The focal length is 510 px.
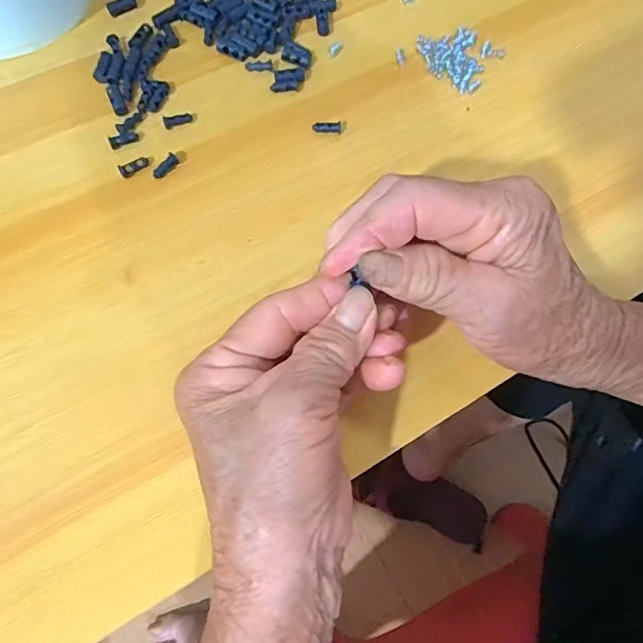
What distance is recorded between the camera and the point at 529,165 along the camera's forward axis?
0.299m

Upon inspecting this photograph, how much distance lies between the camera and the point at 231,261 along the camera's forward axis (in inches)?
10.58

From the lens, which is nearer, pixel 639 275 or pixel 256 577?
pixel 256 577

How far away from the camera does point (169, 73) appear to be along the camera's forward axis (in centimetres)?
30.7

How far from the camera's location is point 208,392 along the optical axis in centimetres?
18.8

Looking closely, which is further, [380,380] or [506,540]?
[506,540]

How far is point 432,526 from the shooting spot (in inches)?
26.79

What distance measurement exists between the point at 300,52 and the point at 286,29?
0.020 metres

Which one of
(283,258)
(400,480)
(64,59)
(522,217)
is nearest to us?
(522,217)

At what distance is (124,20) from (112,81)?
0.049 metres

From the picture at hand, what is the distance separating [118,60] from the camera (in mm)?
304

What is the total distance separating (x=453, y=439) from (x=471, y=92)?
1.532 ft

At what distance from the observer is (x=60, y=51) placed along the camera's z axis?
305 mm

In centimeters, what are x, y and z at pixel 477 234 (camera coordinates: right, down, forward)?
(5.8, -3.3, 19.2)

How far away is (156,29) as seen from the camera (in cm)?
31.5

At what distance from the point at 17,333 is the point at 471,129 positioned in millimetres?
276

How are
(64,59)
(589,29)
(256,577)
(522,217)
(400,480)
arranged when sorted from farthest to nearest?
1. (400,480)
2. (589,29)
3. (64,59)
4. (522,217)
5. (256,577)

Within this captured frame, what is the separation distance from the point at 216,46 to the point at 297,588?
0.987ft

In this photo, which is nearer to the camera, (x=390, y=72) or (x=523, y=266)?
(x=523, y=266)

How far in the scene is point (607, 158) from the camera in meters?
0.302

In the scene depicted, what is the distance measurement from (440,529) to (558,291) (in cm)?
57.2

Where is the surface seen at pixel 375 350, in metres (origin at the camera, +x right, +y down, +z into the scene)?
(0.022, 0.012, 0.205)

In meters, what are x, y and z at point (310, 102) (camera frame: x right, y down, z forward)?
(-0.007, -0.130, 0.305)
